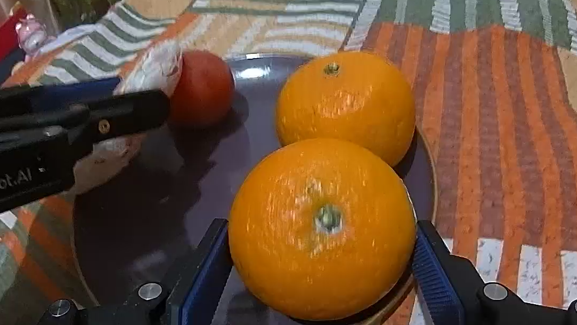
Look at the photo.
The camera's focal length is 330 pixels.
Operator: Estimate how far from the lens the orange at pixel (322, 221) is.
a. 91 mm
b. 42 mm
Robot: a.
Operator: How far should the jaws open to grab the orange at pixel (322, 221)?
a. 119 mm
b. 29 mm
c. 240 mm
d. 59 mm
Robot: d.
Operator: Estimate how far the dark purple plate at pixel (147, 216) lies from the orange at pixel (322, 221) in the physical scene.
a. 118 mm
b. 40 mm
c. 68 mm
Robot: a.
